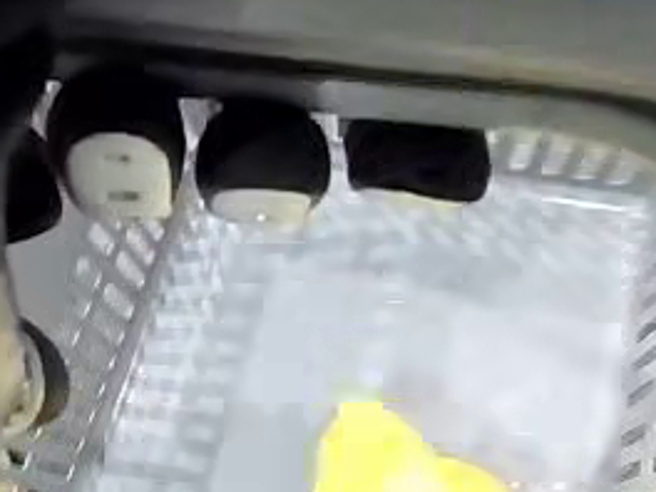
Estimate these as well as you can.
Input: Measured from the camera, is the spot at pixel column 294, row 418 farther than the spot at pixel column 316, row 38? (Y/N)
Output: Y
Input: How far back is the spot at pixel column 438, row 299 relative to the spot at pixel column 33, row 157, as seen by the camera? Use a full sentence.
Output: From the viewpoint, the spot at pixel column 438, row 299 is farther than the spot at pixel column 33, row 157 by approximately 23.2 cm.
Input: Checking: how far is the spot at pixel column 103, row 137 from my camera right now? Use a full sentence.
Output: The range from the camera to the spot at pixel column 103, row 137 is 9.1 cm.
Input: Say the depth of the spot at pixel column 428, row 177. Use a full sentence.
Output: As far as I can tell, the spot at pixel column 428, row 177 is 10.4 cm from the camera.
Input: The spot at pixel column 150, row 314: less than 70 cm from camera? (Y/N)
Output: Y
